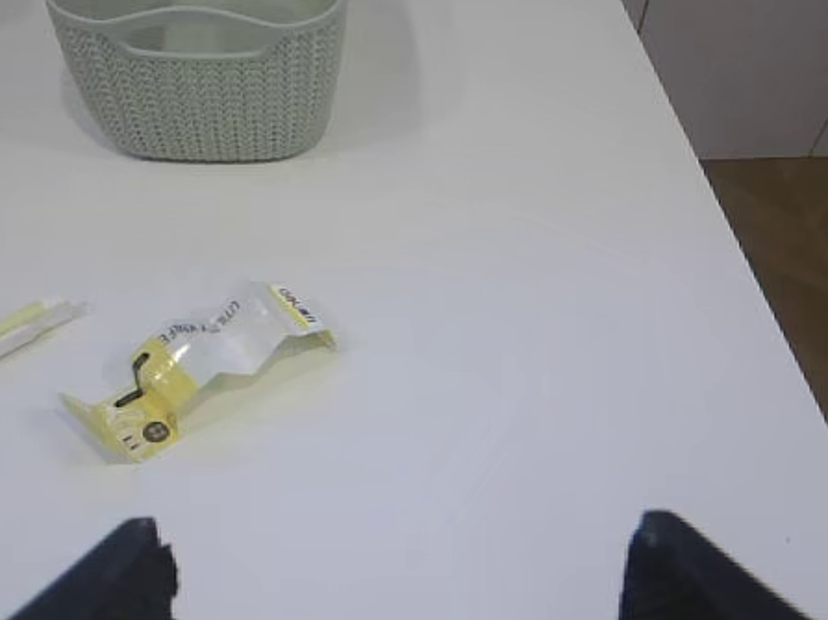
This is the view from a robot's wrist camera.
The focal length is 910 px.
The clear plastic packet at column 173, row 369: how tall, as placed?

31 mm

